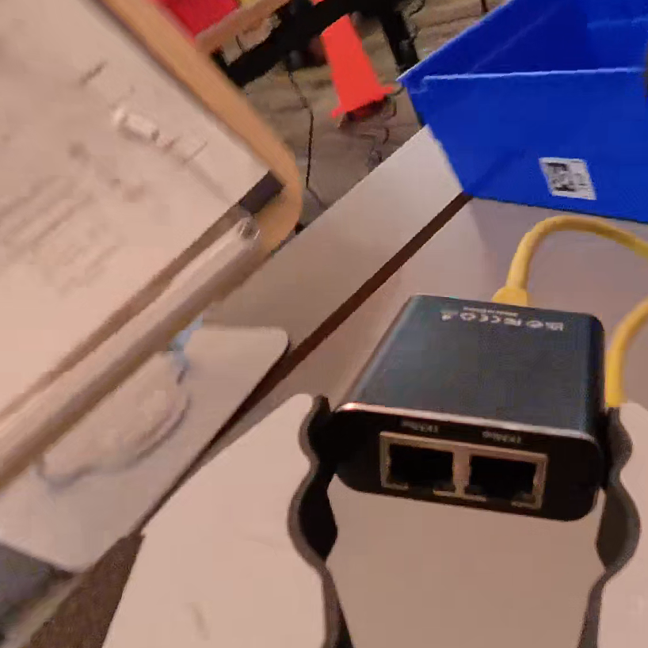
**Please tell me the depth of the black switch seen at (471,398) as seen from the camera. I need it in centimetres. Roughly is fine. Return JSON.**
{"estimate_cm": 12}

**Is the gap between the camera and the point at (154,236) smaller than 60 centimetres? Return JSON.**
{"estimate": true}

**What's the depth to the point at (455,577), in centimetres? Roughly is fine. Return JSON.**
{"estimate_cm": 27}

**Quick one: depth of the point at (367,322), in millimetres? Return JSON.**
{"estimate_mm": 491}

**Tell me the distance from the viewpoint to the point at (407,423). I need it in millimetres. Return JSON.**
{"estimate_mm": 117}

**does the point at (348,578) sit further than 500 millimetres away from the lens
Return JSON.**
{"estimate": false}

